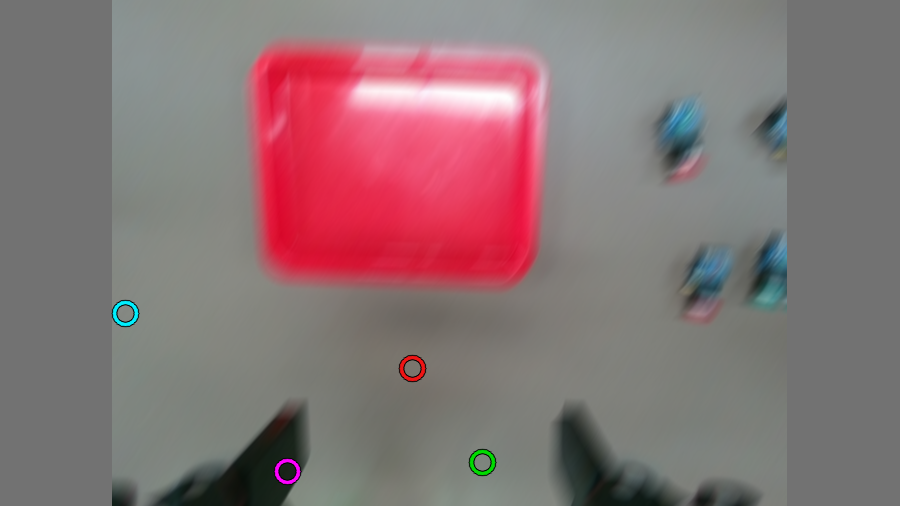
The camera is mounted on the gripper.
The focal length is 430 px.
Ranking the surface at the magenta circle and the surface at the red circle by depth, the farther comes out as the surface at the red circle.
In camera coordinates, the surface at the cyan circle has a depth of 58 cm.
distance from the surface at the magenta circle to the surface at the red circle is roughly 46 cm
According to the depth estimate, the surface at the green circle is 62 cm from the camera.
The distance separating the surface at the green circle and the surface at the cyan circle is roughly 53 cm.
